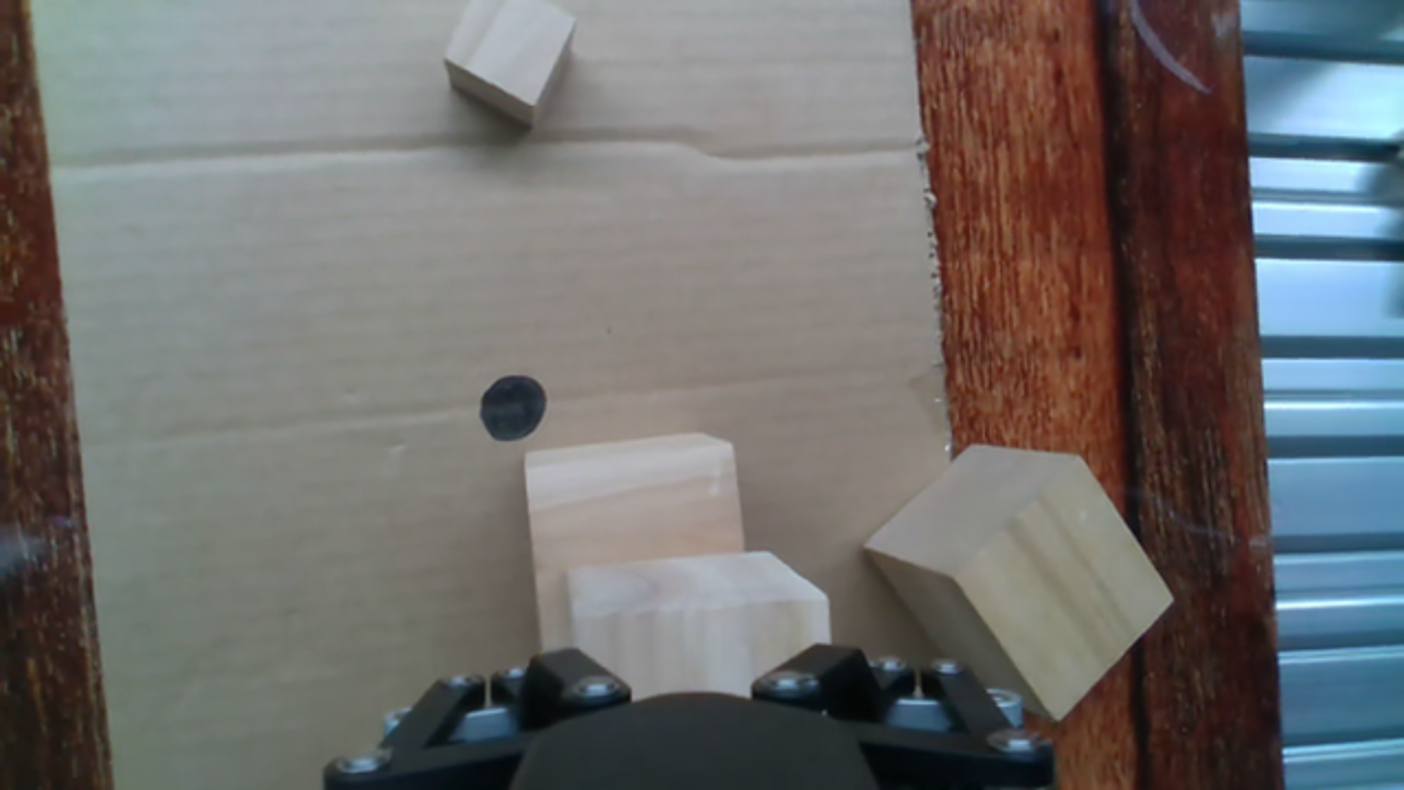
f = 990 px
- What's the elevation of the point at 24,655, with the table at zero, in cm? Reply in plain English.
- Measured up from the table, the point at 24,655 is at 0.0 cm.
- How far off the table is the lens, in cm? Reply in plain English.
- The camera is 34.7 cm above the table.
